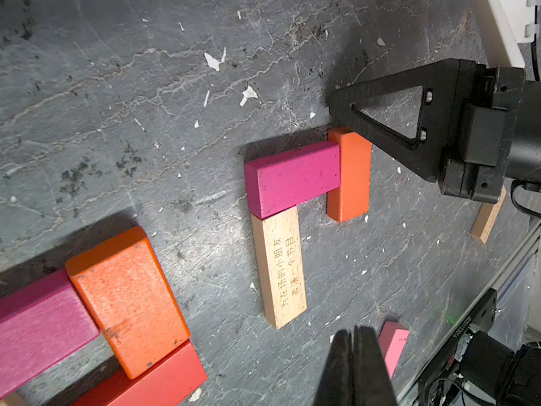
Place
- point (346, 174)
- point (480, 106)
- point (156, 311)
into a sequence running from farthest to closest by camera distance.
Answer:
1. point (346, 174)
2. point (156, 311)
3. point (480, 106)

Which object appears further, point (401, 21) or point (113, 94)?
point (401, 21)

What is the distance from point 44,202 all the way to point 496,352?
0.489m

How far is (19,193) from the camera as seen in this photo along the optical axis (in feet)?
0.501

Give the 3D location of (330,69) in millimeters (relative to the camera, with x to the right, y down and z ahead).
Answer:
(38, -79, 206)

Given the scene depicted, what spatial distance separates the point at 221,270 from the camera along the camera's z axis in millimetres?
210

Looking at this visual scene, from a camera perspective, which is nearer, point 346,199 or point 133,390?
point 133,390

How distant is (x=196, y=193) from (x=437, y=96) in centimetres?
13.4

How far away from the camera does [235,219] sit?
205mm

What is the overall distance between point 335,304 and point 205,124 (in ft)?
0.564

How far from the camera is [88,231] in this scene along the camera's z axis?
0.169 metres

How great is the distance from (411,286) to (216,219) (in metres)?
0.236

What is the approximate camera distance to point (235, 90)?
179 mm

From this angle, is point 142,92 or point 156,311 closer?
point 142,92

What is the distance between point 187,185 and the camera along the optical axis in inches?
7.22

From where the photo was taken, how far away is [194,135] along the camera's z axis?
17.7cm

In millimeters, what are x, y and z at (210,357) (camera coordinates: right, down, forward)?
(-31, 83, 226)

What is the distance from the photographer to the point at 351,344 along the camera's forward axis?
0.283ft

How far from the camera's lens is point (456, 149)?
159 mm

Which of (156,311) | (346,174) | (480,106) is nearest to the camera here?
(480,106)

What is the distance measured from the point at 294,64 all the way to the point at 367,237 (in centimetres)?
14.8

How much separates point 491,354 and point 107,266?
45.9cm

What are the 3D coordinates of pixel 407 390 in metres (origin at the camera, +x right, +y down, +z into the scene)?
(0.163, 0.206, 0.402)
